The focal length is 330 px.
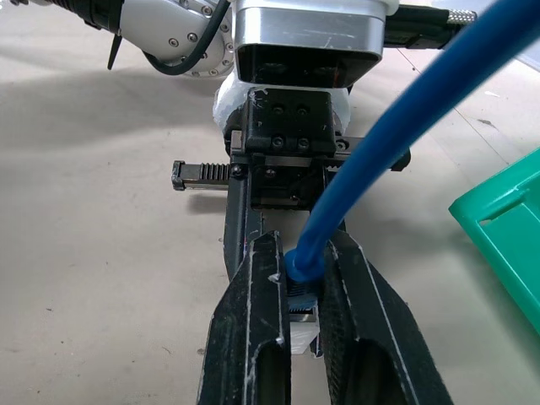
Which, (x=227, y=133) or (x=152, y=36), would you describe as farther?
(x=152, y=36)

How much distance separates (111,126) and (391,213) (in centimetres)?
17.1

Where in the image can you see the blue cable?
(396,143)

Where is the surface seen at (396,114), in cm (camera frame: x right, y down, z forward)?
(1.8, -1.2, 4.6)

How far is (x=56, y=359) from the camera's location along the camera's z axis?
0.386 ft

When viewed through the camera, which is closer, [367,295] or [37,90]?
[367,295]

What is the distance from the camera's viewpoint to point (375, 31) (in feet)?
0.278

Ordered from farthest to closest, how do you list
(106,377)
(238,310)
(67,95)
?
(67,95) > (106,377) > (238,310)

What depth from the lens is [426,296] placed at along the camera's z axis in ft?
0.474

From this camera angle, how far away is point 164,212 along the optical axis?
16.3cm

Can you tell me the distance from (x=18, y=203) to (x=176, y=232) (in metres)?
0.080

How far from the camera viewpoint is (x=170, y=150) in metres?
0.192

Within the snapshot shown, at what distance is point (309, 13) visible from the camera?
0.083 m

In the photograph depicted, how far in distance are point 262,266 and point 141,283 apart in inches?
3.37

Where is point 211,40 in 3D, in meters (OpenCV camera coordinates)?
(-0.029, -0.089, 0.179)

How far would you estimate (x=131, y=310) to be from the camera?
13.1cm

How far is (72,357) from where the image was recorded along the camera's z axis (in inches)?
4.68

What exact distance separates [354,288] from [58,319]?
0.386 ft
